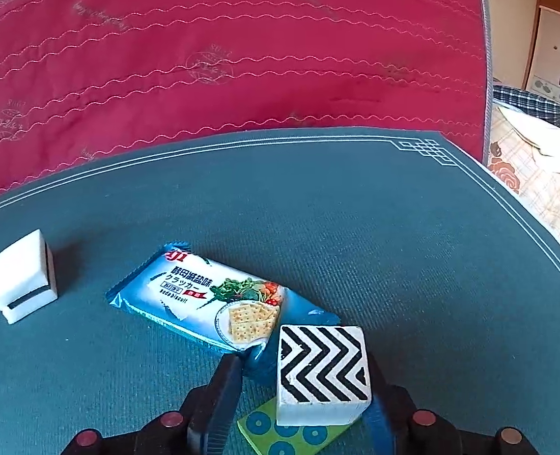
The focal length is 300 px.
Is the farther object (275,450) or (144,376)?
(144,376)

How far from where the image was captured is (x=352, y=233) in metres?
0.206

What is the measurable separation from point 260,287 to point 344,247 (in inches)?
3.01

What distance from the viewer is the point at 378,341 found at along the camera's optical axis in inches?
5.52

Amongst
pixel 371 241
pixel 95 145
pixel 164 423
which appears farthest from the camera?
pixel 95 145

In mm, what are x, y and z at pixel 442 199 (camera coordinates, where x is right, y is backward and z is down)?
(151, -255, -31)

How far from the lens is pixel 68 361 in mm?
121

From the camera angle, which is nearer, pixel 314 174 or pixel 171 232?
pixel 171 232

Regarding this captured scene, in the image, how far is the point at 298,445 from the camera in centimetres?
9.1

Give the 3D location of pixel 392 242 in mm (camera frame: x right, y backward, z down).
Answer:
(79, -202, 9)

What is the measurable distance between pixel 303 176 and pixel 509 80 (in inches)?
108.32

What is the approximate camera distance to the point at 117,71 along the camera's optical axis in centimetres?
32.6

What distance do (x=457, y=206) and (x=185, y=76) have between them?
14.25 inches

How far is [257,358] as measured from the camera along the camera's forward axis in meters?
0.115

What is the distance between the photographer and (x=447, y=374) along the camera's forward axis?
4.86 inches

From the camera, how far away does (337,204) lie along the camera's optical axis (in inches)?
9.18

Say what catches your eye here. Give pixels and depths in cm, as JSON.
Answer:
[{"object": "teal mat", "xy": [397, 232], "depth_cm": 21.1}, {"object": "red quilted mattress", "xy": [200, 35], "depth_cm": 34.4}, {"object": "blue cracker packet", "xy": [215, 303], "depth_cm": 13.3}]

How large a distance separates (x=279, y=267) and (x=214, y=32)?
1.158ft
